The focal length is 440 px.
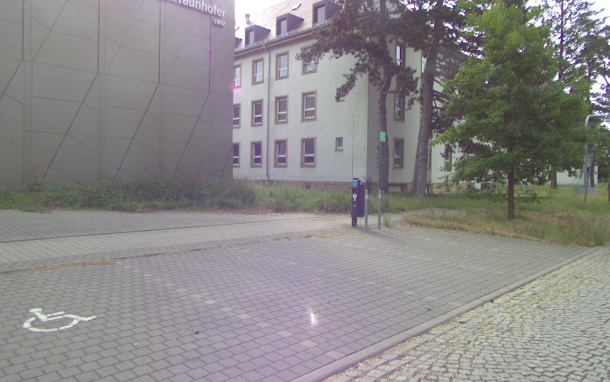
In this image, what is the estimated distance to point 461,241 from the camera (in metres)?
11.4

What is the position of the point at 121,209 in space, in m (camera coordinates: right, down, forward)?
(-5.93, 0.58, 13.81)

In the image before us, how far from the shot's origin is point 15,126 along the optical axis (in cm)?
1445

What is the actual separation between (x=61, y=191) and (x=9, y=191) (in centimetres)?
160

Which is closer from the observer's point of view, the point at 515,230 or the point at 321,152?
the point at 515,230

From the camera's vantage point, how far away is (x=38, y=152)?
1510 centimetres

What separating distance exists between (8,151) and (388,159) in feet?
80.4

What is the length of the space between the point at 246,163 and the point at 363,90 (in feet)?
42.6

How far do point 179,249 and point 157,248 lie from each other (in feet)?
1.38

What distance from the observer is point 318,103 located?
110ft

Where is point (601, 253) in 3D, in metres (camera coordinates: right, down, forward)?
(6.33, 1.28, 10.47)

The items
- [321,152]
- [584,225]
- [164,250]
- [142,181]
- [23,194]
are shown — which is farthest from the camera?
[321,152]

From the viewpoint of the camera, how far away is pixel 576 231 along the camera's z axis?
12.2m

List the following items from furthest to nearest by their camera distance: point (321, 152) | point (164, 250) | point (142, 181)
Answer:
point (321, 152)
point (142, 181)
point (164, 250)

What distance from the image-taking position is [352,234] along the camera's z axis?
11450 millimetres

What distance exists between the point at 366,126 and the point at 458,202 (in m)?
10.8

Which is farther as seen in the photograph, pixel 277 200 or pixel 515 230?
pixel 277 200

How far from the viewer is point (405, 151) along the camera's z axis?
113ft

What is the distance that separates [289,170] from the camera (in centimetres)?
3559

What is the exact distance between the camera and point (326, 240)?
33.9 ft

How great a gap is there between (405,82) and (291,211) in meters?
9.40

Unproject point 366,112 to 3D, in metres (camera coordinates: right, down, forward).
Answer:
(4.13, -5.13, 30.80)

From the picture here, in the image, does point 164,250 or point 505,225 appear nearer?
point 164,250
